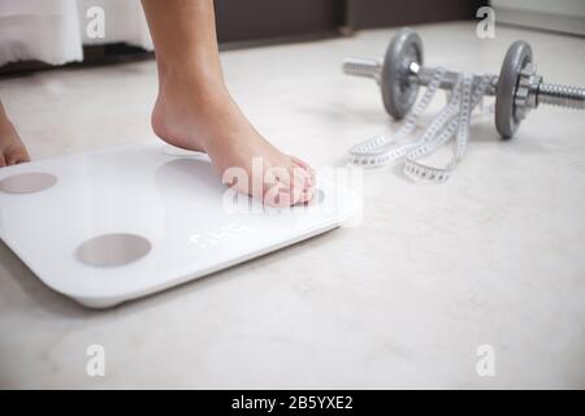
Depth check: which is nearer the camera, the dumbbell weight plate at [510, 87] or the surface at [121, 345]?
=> Going with the surface at [121, 345].
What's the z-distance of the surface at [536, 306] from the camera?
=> About 99.5 cm.
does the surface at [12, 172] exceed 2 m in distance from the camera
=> no
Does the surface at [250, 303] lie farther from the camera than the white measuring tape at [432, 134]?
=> no
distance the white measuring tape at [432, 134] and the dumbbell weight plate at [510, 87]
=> About 15.6 cm apart.
